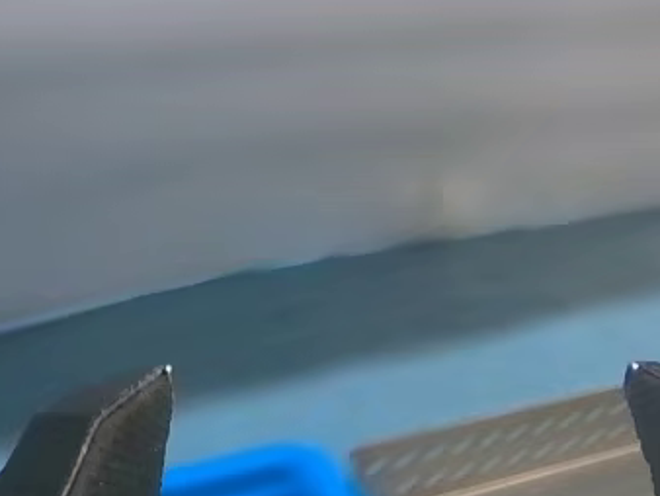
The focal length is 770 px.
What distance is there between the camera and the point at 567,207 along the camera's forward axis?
785 mm

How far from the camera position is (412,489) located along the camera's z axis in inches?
13.56

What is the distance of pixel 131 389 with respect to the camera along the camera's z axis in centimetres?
8.9

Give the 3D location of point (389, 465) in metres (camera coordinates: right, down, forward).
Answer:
(0.027, 0.098, 0.339)

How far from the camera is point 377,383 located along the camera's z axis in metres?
0.47

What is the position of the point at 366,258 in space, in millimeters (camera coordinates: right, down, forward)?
(34, 11, 722)

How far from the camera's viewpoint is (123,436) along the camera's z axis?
0.08m

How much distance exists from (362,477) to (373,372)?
0.527ft

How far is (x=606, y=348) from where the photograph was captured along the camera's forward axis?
1.631ft

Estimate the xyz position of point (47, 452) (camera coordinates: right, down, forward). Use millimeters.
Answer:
(-28, 20, 74)

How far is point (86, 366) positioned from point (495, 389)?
28.3cm

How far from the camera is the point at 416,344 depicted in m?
0.53

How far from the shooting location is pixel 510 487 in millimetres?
358

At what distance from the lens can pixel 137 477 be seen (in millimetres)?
86

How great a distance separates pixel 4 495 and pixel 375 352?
1.504 feet

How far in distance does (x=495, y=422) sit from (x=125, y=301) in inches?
15.55

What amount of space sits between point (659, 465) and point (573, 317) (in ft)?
1.56
